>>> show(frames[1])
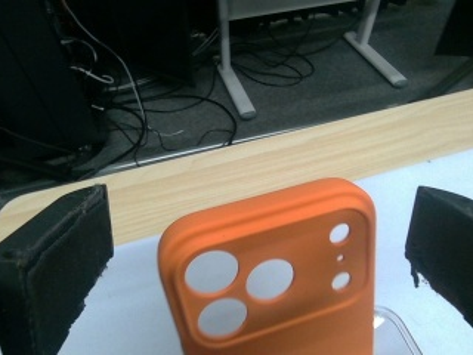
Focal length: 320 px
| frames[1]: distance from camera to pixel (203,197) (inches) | 12.0 |
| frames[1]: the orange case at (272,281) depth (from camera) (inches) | 9.0 |
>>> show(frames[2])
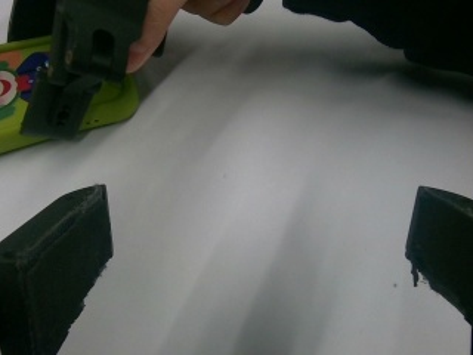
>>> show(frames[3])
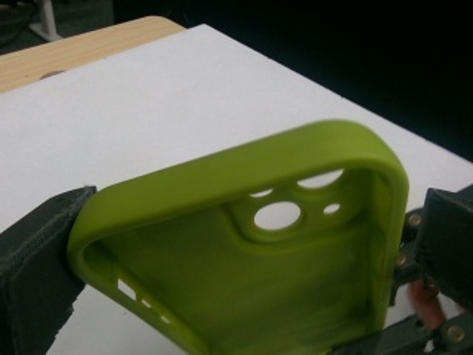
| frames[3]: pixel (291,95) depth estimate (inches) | 16.8 |
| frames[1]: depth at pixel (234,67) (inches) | 63.7 |
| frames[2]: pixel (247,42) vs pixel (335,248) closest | pixel (335,248) |
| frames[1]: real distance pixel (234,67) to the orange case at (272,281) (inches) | 60.0 |
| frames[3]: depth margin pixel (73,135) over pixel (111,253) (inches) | 8.1 |
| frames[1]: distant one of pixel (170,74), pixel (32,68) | pixel (170,74) |
